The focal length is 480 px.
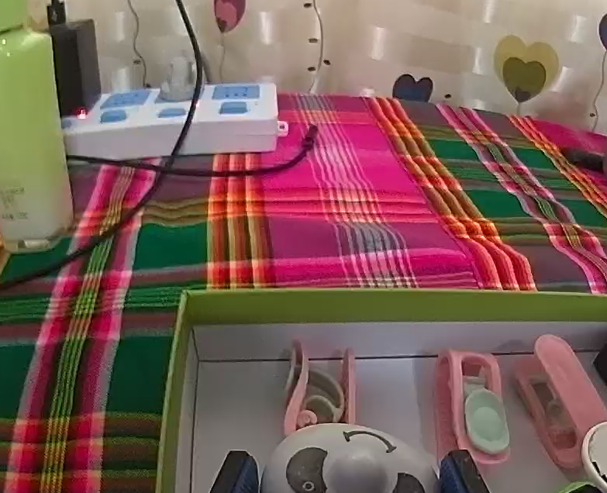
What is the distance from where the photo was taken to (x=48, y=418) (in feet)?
0.48

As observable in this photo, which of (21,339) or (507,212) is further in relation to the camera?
(507,212)

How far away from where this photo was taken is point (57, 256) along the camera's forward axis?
22.2cm

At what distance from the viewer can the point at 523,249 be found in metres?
0.24

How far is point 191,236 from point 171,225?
1.5 centimetres

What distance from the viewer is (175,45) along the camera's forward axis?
1.393ft

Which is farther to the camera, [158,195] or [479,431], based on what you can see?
[158,195]

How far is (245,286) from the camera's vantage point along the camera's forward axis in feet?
0.67

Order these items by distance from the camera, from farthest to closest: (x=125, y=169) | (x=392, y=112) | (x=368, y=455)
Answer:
(x=392, y=112), (x=125, y=169), (x=368, y=455)

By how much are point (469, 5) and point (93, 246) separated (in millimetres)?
400

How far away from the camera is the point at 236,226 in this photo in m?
0.24

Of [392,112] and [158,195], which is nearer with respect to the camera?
[158,195]

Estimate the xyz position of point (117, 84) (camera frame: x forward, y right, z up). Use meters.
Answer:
(0.436, -0.186, 0.169)

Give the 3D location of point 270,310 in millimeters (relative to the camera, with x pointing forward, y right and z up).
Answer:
(156, -11, -21)

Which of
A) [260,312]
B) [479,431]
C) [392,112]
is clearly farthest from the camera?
[392,112]

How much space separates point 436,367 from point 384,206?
0.408 ft

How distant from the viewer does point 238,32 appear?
0.40 m

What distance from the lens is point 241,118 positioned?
300 mm

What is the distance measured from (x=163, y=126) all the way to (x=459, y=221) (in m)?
0.19

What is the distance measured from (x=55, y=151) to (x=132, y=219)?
0.06 m

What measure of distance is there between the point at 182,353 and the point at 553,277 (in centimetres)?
18.8

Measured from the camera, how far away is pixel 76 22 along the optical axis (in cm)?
28.2

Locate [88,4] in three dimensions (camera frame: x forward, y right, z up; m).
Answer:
(0.381, -0.204, 0.239)
